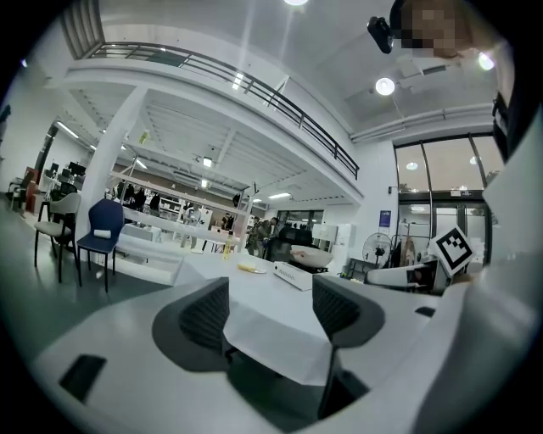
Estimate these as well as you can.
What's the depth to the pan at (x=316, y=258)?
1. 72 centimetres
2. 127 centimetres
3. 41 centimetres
1
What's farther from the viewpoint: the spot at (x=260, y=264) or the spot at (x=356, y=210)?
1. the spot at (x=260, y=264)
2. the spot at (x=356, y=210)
2
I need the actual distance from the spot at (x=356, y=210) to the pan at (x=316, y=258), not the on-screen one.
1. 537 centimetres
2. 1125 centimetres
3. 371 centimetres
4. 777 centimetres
3
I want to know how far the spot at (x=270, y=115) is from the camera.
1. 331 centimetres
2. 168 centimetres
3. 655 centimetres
2
